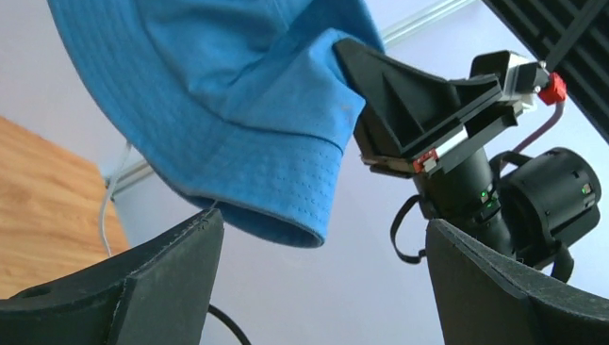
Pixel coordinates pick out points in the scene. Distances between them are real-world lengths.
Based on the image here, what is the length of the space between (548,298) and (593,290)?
0.84 metres

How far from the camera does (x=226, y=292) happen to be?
81.5cm

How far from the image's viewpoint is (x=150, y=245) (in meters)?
0.11

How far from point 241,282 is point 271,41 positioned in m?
0.64

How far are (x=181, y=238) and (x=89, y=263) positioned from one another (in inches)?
23.24

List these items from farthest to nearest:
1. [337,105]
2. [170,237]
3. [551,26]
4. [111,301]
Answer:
[551,26] > [337,105] > [170,237] > [111,301]

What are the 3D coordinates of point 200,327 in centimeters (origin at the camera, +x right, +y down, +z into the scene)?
(-3.3, 4.9, 13.0)

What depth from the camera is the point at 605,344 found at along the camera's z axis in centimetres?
5.2

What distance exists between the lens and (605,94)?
2251mm

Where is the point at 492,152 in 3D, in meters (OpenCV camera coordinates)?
(0.391, -0.042, 0.823)

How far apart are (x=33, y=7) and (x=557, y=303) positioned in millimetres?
605

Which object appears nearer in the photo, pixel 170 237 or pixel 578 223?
pixel 170 237

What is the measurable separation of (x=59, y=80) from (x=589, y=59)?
260.2 centimetres

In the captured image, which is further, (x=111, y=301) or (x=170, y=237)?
(x=170, y=237)

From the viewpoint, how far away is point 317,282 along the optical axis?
2.623 feet

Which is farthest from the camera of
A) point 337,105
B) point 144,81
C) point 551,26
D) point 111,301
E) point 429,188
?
point 551,26

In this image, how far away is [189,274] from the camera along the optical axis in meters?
0.12

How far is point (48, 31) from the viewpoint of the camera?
0.53 metres

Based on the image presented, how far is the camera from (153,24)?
0.823 feet

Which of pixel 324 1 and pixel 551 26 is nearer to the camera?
pixel 324 1

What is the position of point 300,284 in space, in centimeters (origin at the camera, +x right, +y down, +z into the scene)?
(-0.7, 22.0, 80.3)

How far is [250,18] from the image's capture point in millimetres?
253

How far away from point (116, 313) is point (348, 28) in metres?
0.23
